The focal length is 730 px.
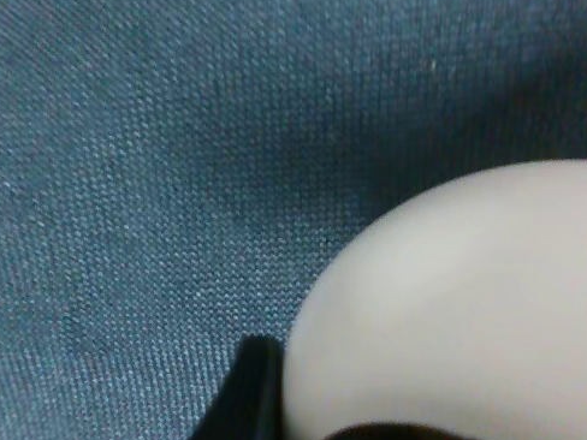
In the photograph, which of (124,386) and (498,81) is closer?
(498,81)

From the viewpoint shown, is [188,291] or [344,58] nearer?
[344,58]

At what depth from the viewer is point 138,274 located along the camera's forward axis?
0.557 ft

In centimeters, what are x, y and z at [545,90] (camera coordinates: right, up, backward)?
(5.1, 2.6, -14.9)

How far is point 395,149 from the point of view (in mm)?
155

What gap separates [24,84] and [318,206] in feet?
0.221

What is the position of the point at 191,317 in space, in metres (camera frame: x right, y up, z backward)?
(-0.024, -0.023, -0.174)

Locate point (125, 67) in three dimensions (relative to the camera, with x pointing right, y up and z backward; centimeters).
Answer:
(-3.5, 3.1, -14.9)

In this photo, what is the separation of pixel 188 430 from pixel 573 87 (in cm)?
12.1

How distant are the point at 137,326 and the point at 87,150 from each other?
4.5 centimetres

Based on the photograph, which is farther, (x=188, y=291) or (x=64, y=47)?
(x=188, y=291)

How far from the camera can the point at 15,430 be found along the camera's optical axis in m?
0.189

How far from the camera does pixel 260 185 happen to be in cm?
16.0

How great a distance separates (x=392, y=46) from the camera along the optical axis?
0.481ft

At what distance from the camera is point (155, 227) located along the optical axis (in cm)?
16.5

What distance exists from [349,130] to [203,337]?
6.2 cm

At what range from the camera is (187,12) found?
145mm

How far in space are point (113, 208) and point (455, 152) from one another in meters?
0.076

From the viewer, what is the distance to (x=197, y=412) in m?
0.184

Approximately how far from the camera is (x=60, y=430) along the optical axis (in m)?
0.188
